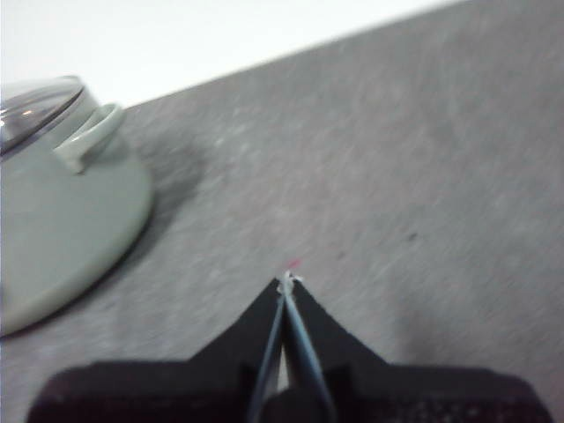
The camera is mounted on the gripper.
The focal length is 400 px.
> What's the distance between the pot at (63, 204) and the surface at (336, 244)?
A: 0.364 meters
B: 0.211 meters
B
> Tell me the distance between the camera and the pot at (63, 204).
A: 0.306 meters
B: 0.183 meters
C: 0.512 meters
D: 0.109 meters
A
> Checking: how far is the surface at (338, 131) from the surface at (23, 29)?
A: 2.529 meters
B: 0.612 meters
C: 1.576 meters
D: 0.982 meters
B
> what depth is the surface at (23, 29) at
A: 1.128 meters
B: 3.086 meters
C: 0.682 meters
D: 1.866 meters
C
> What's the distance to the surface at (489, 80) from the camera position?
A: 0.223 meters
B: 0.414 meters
B
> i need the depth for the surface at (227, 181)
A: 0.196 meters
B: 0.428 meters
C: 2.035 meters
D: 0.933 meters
B
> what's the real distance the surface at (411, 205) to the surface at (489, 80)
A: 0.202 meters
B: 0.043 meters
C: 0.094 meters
A
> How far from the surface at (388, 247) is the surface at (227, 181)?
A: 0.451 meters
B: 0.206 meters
B
